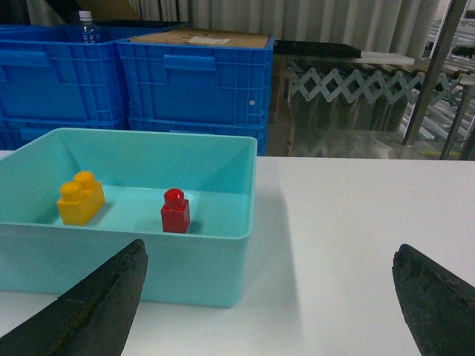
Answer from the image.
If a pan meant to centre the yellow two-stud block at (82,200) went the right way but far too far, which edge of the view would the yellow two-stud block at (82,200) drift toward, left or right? Right
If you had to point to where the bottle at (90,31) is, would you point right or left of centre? Left
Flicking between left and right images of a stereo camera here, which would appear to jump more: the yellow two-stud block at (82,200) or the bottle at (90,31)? The yellow two-stud block
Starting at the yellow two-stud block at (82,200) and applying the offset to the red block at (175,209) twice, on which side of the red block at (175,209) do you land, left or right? Right
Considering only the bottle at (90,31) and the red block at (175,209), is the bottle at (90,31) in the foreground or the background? The background
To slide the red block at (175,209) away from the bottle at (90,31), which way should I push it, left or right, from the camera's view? Right
